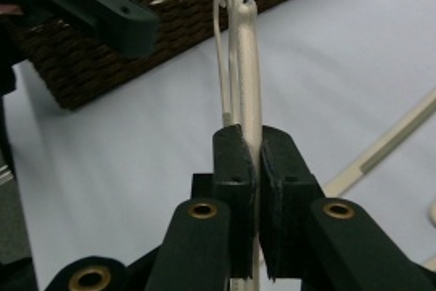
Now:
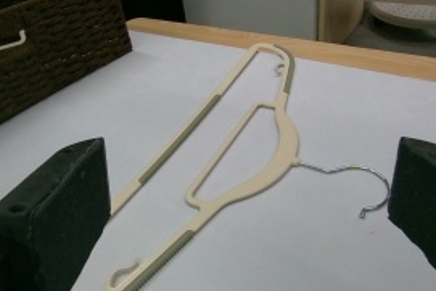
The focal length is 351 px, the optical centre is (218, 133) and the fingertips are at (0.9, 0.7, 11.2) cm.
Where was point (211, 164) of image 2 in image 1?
out of view
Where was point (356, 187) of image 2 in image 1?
out of view
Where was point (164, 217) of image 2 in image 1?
[398, 233]
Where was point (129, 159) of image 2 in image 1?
[342, 133]
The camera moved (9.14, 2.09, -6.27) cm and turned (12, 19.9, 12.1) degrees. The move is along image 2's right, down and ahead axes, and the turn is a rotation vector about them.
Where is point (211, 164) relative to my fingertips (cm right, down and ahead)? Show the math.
Match in image 1: out of view, so can't triangulate
Depth ≈ 32.1 cm
Right of the camera = (x − centre x) × depth / focal length = (211 − 218) × 32.1 / 351 = -0.6 cm
Down from the camera = (y − centre y) × depth / focal length = (164 − 133) × 32.1 / 351 = 2.8 cm
From the fingertips = (right, down, depth) − fingertips = (-0.6, 2.8, 32.1) − (0.9, 0.7, 11.2) = (-1.5, 2.1, 20.9) cm
Between the fingers? no
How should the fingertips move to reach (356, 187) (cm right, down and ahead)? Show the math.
Match in image 1: out of view, so can't triangulate
Depth ≈ 27.8 cm
Right of the camera = (x − centre x) × depth / focal length = (356 − 218) × 27.8 / 351 = 10.9 cm
Down from the camera = (y − centre y) × depth / focal length = (187 − 133) × 27.8 / 351 = 4.3 cm
From the fingertips = (right, down, depth) − fingertips = (10.9, 4.3, 27.8) − (0.9, 0.7, 11.2) = (10.0, 3.6, 16.6) cm
Between the fingers? no
